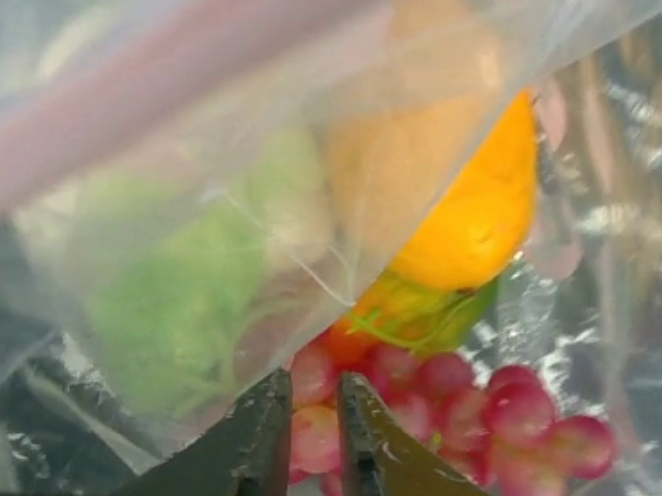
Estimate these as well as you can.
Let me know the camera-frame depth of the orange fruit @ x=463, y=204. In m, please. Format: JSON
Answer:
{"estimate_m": 0.188}
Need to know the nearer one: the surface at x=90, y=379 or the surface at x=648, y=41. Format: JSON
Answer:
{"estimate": "surface at x=90, y=379"}
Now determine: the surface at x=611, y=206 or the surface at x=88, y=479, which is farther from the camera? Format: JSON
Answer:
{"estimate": "surface at x=611, y=206"}
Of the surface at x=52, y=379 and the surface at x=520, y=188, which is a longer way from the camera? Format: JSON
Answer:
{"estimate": "surface at x=52, y=379"}
